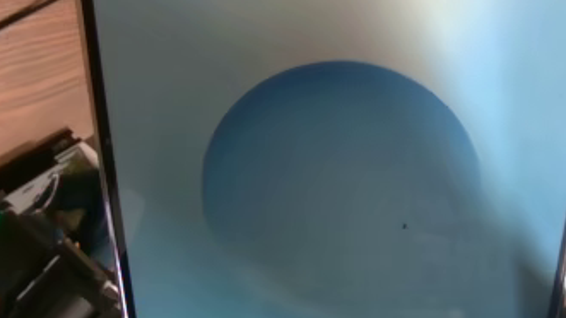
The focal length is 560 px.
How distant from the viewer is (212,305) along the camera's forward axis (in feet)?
0.307

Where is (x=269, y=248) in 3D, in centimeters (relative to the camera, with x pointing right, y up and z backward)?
(-0.2, -1.4, -8.8)

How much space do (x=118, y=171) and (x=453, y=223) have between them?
51 mm

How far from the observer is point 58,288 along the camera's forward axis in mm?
490

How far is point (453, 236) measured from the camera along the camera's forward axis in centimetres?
8.3

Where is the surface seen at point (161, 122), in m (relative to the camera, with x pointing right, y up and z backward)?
(-0.017, 0.005, -0.082)

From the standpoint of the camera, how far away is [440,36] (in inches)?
2.83

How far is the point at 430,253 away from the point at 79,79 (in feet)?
1.653

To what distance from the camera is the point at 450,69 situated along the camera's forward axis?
73 mm

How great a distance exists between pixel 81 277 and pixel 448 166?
47.0 cm

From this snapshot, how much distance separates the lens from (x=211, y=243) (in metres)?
0.089

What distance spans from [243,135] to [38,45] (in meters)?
0.376

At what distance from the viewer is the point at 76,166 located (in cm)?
64.6

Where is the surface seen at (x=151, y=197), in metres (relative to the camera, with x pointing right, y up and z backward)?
(-0.020, -0.006, -0.087)

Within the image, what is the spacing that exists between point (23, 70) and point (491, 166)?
16.20 inches

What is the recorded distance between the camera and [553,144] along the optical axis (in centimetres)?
7.6

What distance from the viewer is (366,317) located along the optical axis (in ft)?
0.299

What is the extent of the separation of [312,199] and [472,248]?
0.026m
